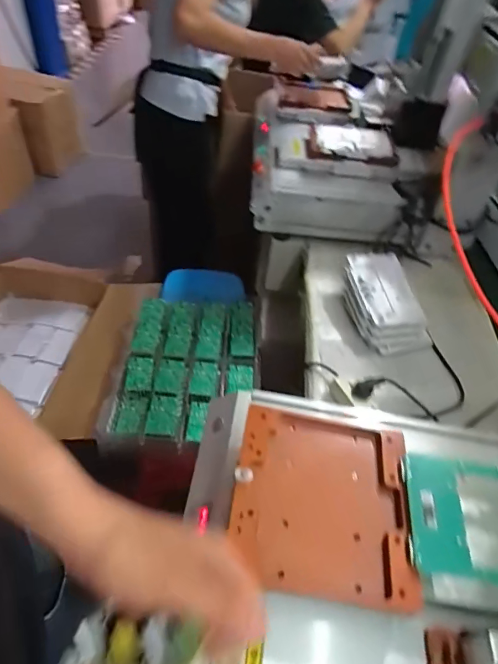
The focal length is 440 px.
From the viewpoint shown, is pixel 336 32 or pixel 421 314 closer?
pixel 421 314

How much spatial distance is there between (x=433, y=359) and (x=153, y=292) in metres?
0.900

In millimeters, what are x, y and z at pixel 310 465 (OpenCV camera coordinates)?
(74, 161, 529)

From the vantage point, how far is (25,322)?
4.766ft

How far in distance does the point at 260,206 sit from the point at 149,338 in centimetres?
44.7

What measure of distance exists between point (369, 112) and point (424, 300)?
0.590m

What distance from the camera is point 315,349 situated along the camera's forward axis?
90.6 centimetres

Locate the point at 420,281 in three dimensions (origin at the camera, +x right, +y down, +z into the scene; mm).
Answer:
(408, -120, 1042)

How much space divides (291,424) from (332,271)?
1.965 feet

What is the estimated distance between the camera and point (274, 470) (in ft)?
1.684

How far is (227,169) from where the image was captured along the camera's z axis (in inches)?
72.98

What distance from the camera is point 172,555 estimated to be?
26.7cm

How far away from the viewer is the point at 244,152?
173.3 cm

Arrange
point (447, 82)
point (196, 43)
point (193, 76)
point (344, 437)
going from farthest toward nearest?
point (193, 76) → point (196, 43) → point (447, 82) → point (344, 437)

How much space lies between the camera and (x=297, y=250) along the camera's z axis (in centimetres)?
117.0

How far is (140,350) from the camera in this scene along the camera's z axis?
112.6 cm

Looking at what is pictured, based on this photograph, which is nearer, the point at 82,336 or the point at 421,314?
the point at 421,314

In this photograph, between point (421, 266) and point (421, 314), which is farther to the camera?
point (421, 266)

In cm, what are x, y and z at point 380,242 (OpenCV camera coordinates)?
(33.8, -22.9, 112.4)

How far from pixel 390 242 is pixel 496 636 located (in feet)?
2.926

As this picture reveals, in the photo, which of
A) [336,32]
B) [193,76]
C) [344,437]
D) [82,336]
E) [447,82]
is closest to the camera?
[344,437]

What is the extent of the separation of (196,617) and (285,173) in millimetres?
1041

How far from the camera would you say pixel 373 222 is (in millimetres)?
1084
